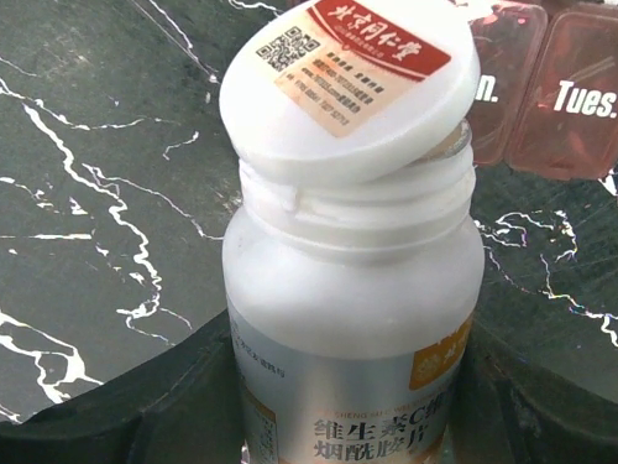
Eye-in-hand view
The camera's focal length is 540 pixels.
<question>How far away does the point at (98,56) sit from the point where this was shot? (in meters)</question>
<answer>That's 0.142 meters.</answer>
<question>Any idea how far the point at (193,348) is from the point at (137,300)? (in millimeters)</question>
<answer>About 88 millimeters, straight-line.</answer>
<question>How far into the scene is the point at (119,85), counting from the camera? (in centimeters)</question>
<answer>I'd estimate 14.7 centimeters.</answer>
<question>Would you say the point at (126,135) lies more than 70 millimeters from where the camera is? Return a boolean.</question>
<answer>True</answer>
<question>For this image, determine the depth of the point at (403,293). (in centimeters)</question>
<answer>About 8.3 centimeters from the camera.</answer>
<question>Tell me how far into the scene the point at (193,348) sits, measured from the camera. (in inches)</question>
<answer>The depth is 4.2 inches.</answer>
